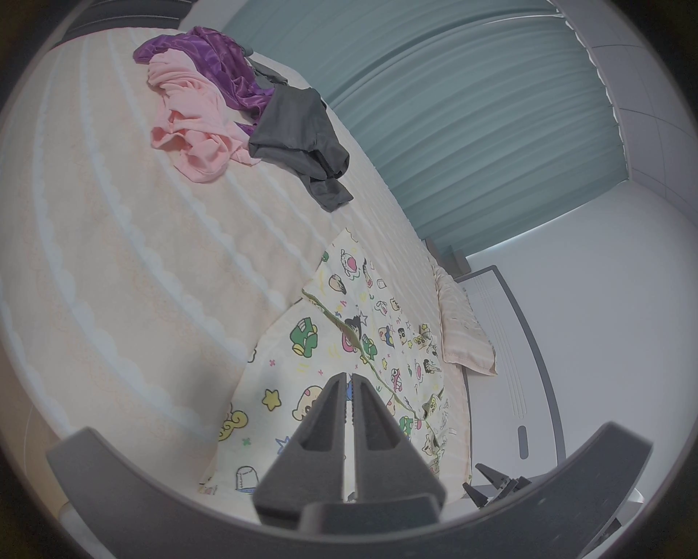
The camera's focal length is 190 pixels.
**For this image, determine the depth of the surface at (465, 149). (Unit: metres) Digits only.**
1.093

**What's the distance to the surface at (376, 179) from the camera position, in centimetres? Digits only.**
97.2

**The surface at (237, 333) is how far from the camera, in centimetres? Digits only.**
16.6

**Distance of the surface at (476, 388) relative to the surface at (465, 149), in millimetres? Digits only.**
1592

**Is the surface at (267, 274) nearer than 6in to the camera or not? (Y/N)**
N

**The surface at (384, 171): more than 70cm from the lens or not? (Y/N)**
Y

